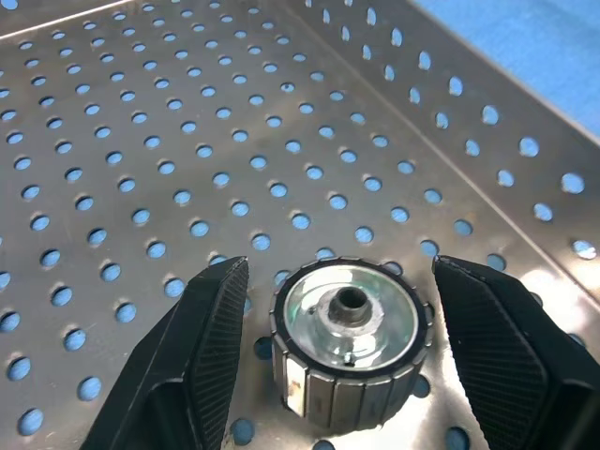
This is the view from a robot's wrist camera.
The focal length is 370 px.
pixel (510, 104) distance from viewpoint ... 11.4 centimeters
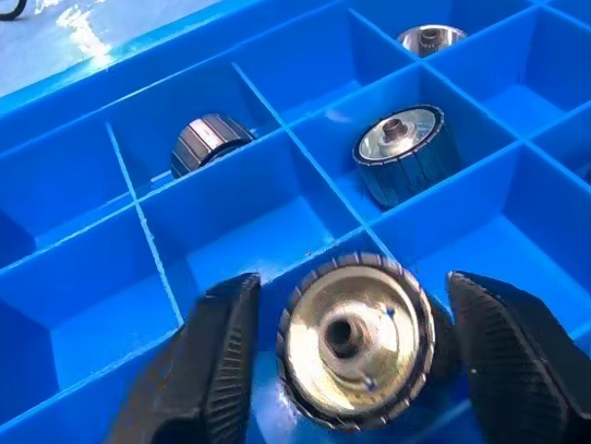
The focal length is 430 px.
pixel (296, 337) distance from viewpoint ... 10.0 centimeters
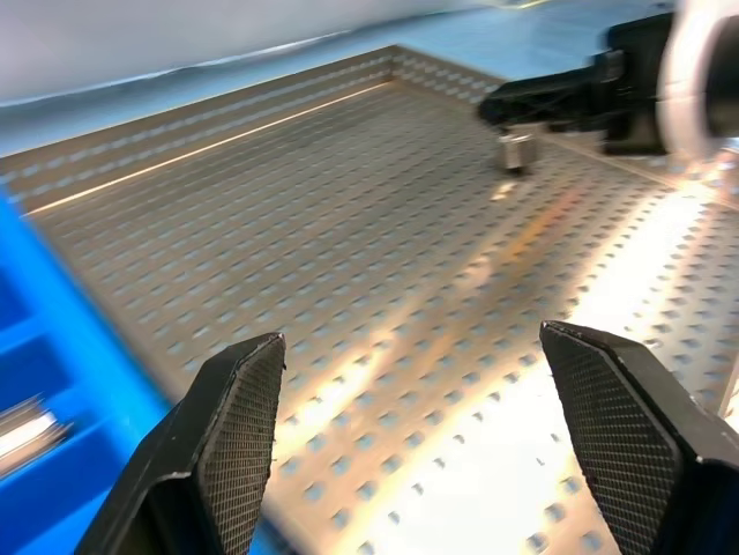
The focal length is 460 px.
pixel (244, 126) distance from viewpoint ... 41.1 centimeters
